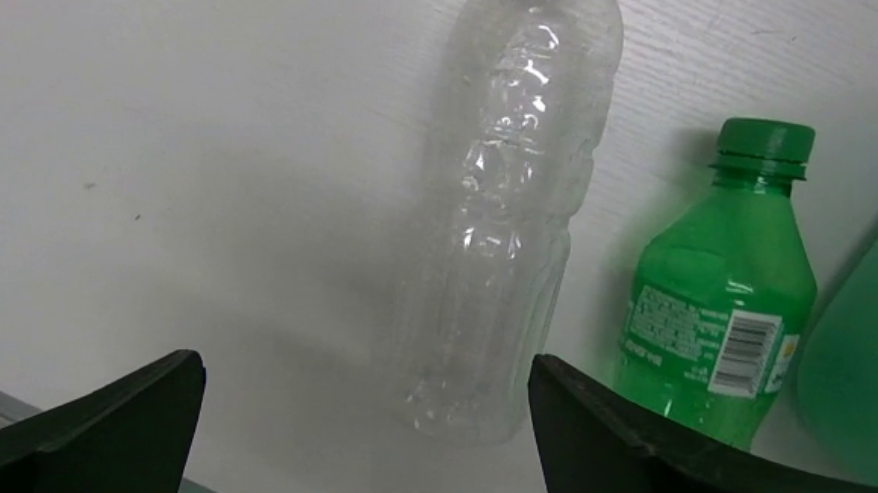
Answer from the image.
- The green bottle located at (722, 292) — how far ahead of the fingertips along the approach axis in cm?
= 5.1
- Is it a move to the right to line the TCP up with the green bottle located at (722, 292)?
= yes
